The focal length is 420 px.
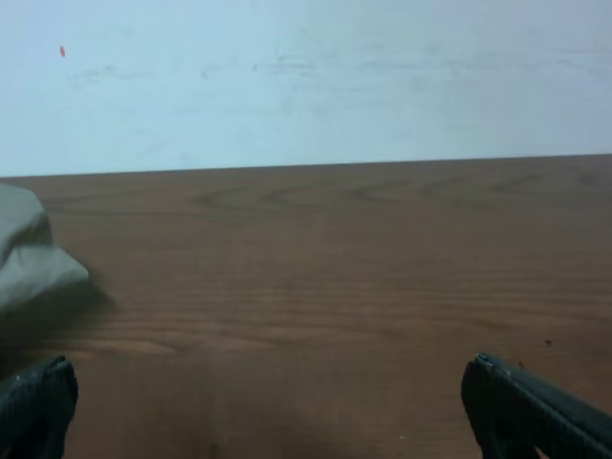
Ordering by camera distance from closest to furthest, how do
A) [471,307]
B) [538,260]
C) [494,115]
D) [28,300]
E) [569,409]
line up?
[569,409] < [28,300] < [471,307] < [538,260] < [494,115]

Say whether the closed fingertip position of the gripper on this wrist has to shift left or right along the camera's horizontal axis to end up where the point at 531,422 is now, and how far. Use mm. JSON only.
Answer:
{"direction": "right", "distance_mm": 48}

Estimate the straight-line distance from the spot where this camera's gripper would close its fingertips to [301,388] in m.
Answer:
0.206

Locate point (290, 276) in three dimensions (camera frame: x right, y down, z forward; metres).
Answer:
(-0.016, 0.044, 0.395)

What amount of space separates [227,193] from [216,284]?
0.190 meters

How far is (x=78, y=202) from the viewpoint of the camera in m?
0.505

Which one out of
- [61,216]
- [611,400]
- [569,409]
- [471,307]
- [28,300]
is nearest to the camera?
[569,409]

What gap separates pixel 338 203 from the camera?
20.65 inches

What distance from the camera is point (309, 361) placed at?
308mm

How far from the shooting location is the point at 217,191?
0.538m

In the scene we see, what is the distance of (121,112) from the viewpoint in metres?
0.547

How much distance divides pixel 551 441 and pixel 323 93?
55.3cm

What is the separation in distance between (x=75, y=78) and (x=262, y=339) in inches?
17.15

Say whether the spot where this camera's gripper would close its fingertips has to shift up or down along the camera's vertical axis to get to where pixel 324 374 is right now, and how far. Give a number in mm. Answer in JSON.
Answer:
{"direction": "down", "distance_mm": 70}

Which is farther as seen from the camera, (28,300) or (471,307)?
(471,307)

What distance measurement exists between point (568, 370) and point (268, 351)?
0.219 metres

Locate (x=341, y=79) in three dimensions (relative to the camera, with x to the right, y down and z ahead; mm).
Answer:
(47, -205, 572)

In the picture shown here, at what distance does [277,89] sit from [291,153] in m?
0.094

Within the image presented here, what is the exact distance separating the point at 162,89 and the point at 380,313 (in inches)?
16.02

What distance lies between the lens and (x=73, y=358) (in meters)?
0.295

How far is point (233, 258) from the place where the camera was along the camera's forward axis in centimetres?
41.5

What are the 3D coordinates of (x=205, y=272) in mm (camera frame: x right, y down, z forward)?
(-97, 41, 392)

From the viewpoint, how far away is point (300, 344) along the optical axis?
32.1 cm

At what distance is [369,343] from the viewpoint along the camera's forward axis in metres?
0.326

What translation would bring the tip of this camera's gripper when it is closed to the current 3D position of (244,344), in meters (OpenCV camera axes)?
(-0.040, 0.055, 0.223)

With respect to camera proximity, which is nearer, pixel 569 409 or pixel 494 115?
pixel 569 409
